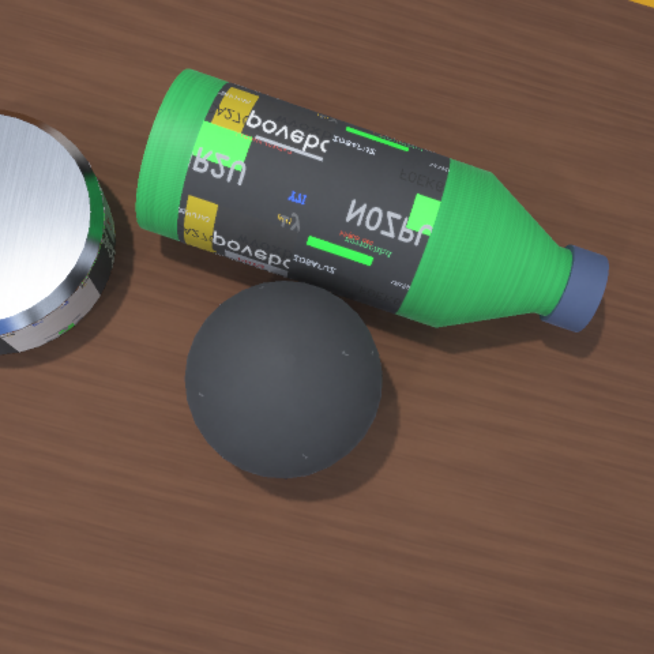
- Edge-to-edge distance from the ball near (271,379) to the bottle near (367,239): 0.004 m
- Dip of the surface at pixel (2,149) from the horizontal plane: 0 degrees
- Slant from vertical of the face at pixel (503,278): 47 degrees
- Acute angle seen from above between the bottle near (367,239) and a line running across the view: 18 degrees
